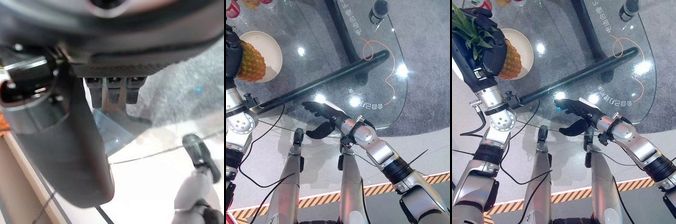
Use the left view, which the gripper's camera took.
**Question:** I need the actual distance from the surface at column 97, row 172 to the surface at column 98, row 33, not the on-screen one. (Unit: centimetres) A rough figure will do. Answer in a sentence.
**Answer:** The 3D distance between the surface at column 97, row 172 and the surface at column 98, row 33 comes to 7 centimetres.

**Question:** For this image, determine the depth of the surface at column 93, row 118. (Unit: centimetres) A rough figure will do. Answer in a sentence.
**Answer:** The z-distance from the camera to the surface at column 93, row 118 is 7 centimetres.

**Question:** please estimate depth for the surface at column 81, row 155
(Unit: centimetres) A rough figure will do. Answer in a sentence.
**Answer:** In this image, the depth of the surface at column 81, row 155 is roughly 6 centimetres.

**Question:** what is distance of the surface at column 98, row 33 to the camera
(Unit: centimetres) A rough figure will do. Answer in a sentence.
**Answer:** From the lens, the surface at column 98, row 33 is about 4 centimetres away.

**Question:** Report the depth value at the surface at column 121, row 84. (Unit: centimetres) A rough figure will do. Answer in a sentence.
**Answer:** The surface at column 121, row 84 lies at roughly 14 centimetres from the camera.

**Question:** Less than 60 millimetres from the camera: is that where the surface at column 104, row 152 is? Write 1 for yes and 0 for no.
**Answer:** 0

